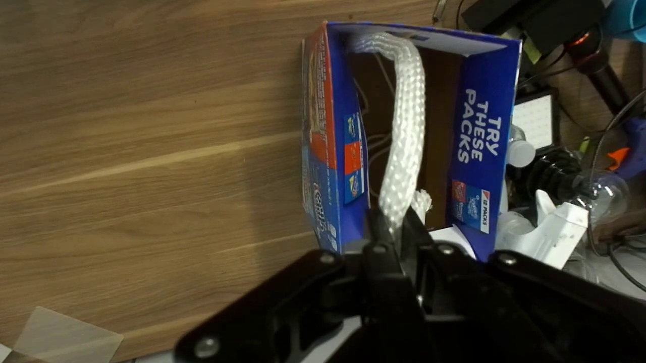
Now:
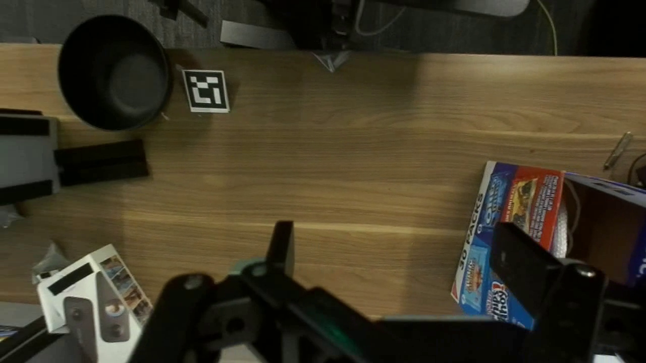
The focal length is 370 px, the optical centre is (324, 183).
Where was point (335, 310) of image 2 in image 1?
on the gripper
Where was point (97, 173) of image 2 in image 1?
out of view
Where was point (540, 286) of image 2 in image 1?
on the gripper
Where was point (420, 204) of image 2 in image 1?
[239, 112]
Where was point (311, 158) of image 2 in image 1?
[79, 84]
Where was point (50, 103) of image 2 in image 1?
out of view
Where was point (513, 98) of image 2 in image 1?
out of view
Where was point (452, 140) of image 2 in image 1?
[253, 22]
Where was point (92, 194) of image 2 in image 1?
out of view
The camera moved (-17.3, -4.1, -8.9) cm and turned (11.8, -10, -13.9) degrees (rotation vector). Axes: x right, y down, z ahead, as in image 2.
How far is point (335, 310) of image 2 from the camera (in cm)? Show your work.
Same point in image 1: it moves with the camera, so can't triangulate
Depth by eye ≈ 9.0 cm
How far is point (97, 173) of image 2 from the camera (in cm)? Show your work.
Same point in image 1: out of view, so can't triangulate
Depth by eye ≈ 64.4 cm
